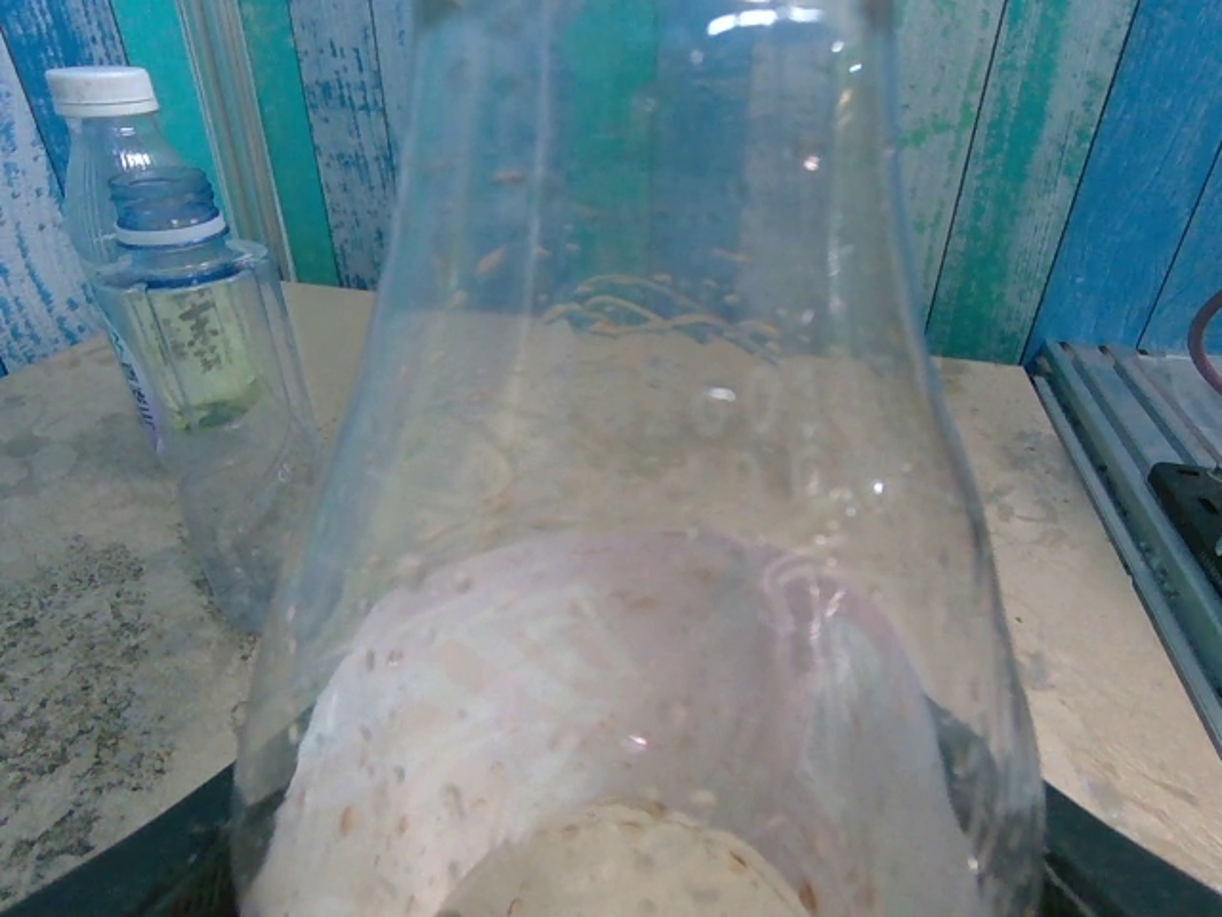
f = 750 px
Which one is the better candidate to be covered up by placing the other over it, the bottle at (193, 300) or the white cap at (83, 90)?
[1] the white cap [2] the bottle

[1]

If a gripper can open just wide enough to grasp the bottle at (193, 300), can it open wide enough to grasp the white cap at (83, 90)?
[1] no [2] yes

[2]

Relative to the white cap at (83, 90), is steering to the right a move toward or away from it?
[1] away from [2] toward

[1]

